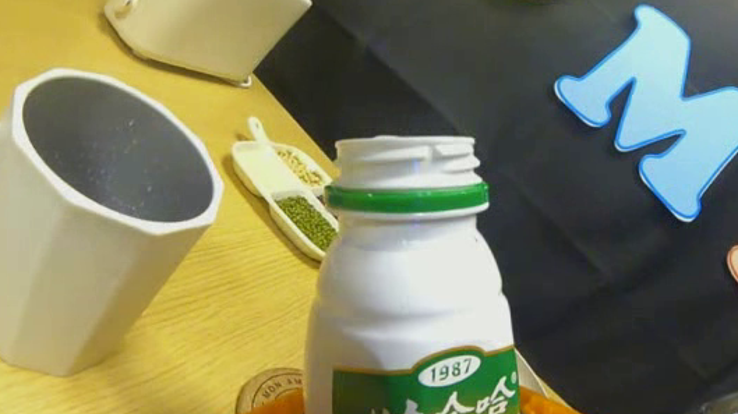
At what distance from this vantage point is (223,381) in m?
0.170

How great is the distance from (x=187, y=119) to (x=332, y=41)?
1.353 feet

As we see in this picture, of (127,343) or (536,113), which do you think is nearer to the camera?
(127,343)

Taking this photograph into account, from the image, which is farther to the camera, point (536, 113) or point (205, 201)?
point (536, 113)

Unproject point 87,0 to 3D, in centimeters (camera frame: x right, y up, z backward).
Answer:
(-34.4, 27.9, -41.6)

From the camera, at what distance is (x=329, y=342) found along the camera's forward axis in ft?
0.310

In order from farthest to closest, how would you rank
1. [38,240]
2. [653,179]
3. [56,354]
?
[653,179], [56,354], [38,240]

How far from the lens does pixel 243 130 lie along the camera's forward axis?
45.0 centimetres

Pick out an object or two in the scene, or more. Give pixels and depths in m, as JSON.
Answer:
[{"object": "cup", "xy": [81, 222], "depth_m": 0.082}, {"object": "round coaster", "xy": [271, 386], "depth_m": 0.181}, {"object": "toaster", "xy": [207, 3], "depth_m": 0.376}, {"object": "small divided dish", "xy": [288, 190], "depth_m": 0.359}, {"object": "bottle", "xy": [409, 361], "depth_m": 0.086}]

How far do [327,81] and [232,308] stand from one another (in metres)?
0.575

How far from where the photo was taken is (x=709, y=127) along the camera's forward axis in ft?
1.820

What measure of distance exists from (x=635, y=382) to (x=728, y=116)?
1.745 ft

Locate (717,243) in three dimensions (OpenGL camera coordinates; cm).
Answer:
(54.7, -6.5, -56.9)

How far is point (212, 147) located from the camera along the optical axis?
1.187 ft

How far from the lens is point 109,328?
116 mm

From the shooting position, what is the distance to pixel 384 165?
0.093m

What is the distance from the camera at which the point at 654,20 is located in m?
0.558

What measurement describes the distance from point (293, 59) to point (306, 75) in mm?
43
